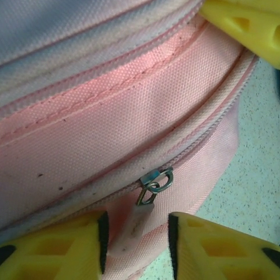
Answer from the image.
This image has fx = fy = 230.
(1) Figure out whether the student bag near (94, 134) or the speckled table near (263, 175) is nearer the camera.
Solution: The student bag.
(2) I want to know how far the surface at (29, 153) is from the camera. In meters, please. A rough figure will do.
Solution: Approx. 0.06 meters.
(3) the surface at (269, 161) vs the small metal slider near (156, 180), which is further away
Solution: The surface at (269, 161).
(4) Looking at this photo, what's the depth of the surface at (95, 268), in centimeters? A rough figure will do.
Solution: Approx. 7 centimeters.
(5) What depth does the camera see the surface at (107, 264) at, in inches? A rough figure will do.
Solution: Approx. 4 inches.
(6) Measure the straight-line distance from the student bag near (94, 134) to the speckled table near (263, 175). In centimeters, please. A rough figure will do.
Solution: Approx. 34 centimeters.
